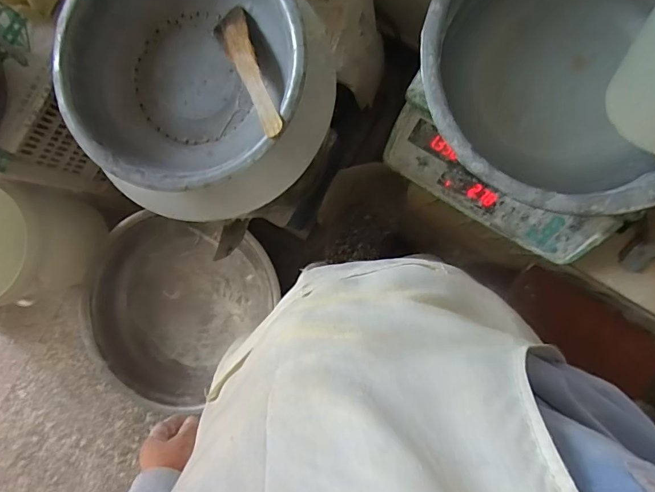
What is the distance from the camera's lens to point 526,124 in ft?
1.838

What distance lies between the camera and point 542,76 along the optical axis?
1.862ft

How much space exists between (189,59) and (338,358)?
482mm

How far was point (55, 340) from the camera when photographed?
1.361 m

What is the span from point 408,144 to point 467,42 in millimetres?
149

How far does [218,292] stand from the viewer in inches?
51.91

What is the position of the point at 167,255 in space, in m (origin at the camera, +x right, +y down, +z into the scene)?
(-0.497, 0.027, 1.329)

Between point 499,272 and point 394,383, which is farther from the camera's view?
point 499,272

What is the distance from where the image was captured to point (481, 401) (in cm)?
20.7

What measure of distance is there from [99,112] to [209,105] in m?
0.140

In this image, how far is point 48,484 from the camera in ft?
4.403

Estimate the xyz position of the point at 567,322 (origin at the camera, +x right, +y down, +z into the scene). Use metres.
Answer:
(0.446, 0.140, 0.853)

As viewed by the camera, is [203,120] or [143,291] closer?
[203,120]

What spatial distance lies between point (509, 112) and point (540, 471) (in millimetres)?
493

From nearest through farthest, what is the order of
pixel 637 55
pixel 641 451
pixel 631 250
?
1. pixel 641 451
2. pixel 637 55
3. pixel 631 250

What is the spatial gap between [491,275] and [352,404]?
112.3 cm

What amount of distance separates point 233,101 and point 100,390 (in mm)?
1162

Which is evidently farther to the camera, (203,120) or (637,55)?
(203,120)

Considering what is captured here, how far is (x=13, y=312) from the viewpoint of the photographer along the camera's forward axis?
1355 millimetres

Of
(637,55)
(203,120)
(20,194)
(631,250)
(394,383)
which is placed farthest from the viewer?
(20,194)

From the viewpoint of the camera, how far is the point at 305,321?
337 millimetres

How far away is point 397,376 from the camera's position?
0.236 meters

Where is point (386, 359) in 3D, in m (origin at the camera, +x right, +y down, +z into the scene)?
(0.033, 0.064, 0.255)
